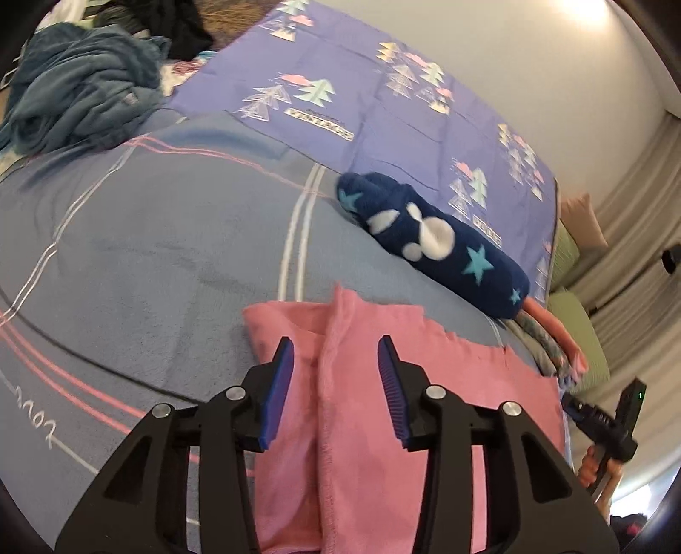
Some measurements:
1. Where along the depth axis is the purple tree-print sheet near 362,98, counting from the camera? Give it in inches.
The purple tree-print sheet near 362,98 sits about 25.0 in away.
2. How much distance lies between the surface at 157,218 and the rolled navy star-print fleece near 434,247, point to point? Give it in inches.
Roughly 13.5 in.
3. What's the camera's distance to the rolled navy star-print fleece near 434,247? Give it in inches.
I'd say 13.7 in.
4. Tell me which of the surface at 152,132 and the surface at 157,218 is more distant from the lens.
The surface at 152,132 is further.
